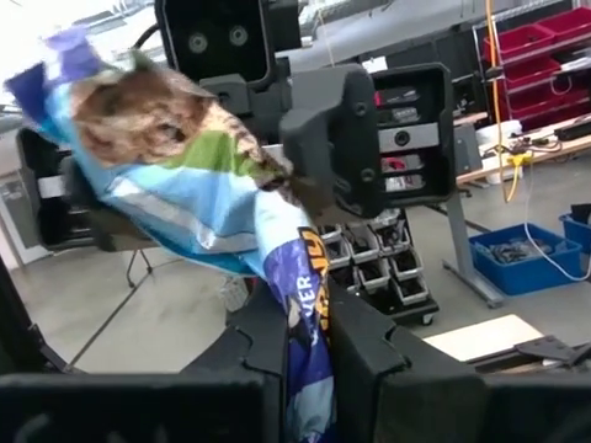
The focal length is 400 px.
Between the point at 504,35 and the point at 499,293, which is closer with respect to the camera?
the point at 499,293

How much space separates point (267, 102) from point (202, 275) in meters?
4.009

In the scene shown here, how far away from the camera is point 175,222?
0.100m

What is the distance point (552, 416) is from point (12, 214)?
5.425 m

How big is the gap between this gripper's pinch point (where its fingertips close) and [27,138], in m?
0.132

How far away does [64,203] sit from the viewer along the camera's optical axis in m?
0.167

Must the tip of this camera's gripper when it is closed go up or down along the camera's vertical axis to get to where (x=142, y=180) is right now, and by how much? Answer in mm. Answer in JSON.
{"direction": "up", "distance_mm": 30}

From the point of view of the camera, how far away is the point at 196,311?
3156 millimetres

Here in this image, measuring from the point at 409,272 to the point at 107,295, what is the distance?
11.073 ft

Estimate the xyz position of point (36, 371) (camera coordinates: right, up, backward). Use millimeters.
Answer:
(-355, -205, -511)

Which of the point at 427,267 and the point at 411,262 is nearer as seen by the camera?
the point at 411,262

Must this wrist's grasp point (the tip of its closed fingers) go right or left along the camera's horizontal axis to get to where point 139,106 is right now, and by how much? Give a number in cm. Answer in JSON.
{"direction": "left", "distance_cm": 4.2}

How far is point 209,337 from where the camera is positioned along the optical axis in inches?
105.17

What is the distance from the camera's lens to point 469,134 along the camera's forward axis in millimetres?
2107

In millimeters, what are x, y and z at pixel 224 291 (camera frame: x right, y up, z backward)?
(-517, -504, -2847)

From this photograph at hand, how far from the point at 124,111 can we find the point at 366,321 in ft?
0.260

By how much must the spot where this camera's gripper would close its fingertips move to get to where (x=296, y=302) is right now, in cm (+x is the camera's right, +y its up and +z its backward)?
(-0.1, 0.2, 2.6)

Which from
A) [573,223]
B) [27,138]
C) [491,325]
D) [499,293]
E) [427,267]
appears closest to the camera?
[27,138]

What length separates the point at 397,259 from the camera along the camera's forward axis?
221.9 centimetres

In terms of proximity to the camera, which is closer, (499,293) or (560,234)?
(499,293)

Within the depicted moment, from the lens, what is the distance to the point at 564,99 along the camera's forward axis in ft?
13.480

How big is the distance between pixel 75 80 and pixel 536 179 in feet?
14.758

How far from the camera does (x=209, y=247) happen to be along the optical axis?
99mm

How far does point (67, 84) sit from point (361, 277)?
7.142 ft

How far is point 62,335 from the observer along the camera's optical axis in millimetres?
3424

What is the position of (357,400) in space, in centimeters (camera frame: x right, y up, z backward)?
(1.0, -3.1, -6.9)

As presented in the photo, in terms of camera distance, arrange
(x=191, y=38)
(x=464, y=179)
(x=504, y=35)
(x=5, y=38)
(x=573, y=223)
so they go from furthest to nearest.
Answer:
(x=504, y=35) → (x=5, y=38) → (x=573, y=223) → (x=464, y=179) → (x=191, y=38)
